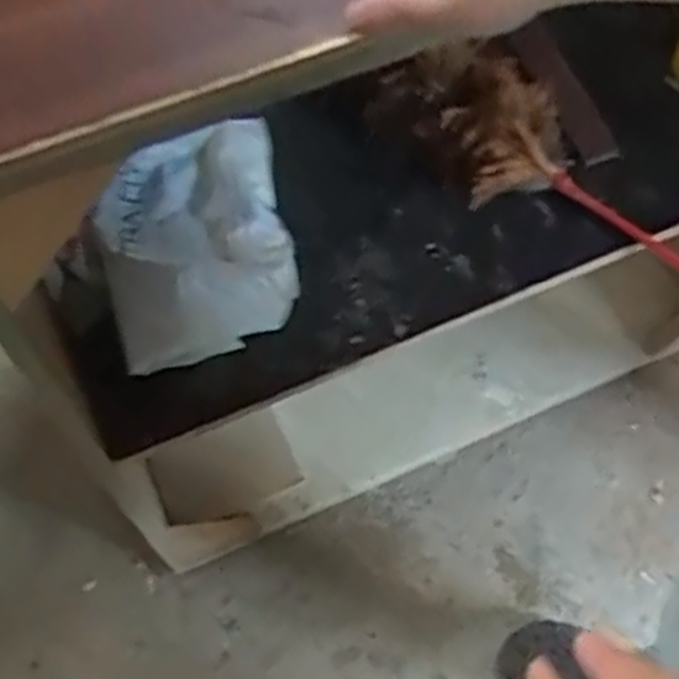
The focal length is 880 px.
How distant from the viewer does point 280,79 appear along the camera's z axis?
0.51 metres

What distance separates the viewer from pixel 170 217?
91.7 centimetres

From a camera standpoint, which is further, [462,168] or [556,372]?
[556,372]

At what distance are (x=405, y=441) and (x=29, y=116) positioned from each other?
34.82 inches

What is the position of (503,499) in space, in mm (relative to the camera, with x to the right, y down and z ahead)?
(240, 234, 1284)

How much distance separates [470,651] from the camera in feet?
3.90

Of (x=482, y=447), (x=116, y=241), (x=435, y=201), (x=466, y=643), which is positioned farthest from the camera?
(x=482, y=447)

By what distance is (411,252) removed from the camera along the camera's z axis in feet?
3.12

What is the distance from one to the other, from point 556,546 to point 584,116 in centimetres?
61.0

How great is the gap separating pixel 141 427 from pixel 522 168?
492 mm

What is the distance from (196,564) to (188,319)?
474 millimetres

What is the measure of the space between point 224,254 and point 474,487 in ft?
1.92

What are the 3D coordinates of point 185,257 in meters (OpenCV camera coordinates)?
(-0.157, -0.084, 0.895)

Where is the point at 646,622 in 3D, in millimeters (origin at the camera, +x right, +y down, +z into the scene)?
(418, 386, 1194)

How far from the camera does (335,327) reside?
2.941ft

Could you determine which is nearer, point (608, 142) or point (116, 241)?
point (116, 241)

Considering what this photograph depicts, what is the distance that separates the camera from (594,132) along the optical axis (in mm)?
997

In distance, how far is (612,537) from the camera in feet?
4.17

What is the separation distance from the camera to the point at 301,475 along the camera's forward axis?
1.24 metres

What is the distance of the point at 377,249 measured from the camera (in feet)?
3.11

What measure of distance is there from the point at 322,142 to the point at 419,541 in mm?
590

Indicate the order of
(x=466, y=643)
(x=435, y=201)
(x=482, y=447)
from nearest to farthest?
(x=435, y=201), (x=466, y=643), (x=482, y=447)

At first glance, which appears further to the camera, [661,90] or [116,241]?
[661,90]
